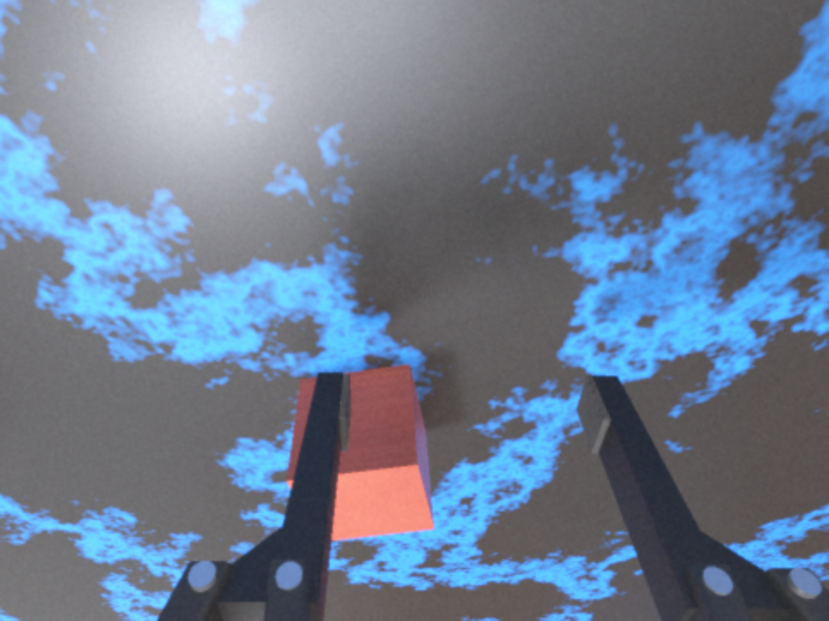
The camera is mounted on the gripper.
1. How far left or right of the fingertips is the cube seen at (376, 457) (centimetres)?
About 2.3 centimetres to the left.
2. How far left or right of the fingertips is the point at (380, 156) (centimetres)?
About 2.2 centimetres to the left.
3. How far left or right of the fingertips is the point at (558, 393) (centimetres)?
About 3.8 centimetres to the right.
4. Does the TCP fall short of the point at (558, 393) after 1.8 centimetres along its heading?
yes
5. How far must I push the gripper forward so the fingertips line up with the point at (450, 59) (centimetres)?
About 2.2 centimetres along the axis.
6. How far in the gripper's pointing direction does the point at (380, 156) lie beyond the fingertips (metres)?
Approximately 0.023 metres.
